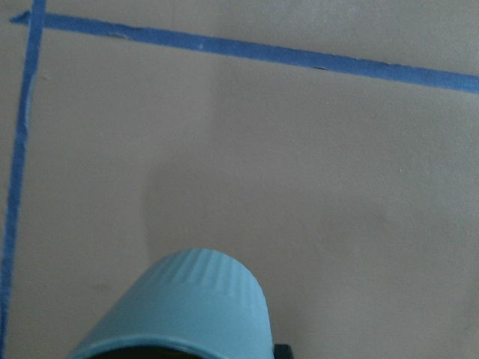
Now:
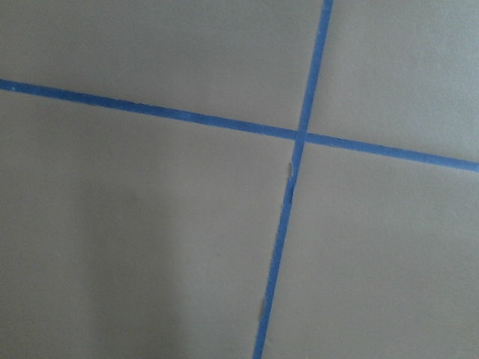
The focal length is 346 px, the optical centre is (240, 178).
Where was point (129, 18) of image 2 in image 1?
out of view
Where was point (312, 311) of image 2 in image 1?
out of view
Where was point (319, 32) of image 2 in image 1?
out of view
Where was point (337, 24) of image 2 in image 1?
out of view
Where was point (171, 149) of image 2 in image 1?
out of view
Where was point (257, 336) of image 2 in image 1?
out of view
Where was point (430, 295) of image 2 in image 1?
out of view
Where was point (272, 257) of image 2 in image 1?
out of view
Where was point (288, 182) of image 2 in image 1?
out of view
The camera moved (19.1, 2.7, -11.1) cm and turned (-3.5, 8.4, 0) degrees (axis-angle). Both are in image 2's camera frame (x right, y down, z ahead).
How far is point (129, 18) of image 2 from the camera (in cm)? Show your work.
Match in image 1: out of view, so can't triangulate
Depth ≈ 32.8 cm
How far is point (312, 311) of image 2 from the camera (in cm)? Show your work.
Match in image 1: out of view, so can't triangulate
Depth ≈ 37.7 cm
